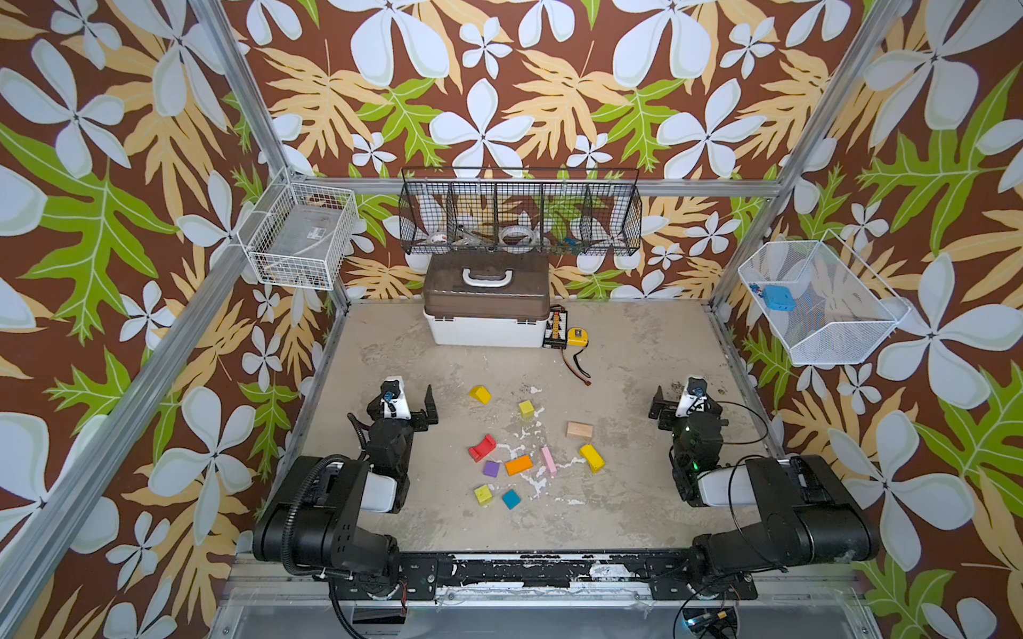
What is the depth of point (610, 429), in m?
0.96
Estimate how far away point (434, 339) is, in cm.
109.3
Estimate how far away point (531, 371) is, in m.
1.07
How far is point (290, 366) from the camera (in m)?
0.98
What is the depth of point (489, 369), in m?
1.08
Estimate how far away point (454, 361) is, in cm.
108.5
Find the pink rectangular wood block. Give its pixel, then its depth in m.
(550, 467), 0.876 m
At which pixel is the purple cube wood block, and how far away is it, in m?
(492, 468), 0.898 m
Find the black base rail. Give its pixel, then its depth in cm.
(658, 576), 75.6 cm
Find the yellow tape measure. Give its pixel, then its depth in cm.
(579, 337), 111.1 cm
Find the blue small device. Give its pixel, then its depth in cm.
(781, 297), 87.5 cm
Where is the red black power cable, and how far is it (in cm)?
(583, 373), 105.6 cm
